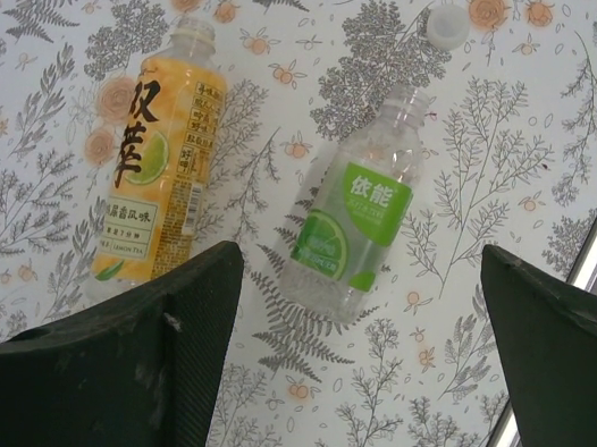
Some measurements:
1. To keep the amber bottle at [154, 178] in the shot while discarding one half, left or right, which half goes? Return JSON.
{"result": "right"}
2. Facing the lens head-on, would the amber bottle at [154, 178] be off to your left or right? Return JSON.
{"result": "right"}
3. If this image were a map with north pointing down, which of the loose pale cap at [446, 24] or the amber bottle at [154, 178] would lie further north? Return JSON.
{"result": "the amber bottle"}
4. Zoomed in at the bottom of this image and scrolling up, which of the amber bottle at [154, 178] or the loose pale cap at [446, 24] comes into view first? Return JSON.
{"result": "the amber bottle"}
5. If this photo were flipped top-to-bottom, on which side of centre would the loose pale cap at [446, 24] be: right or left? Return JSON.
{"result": "right"}
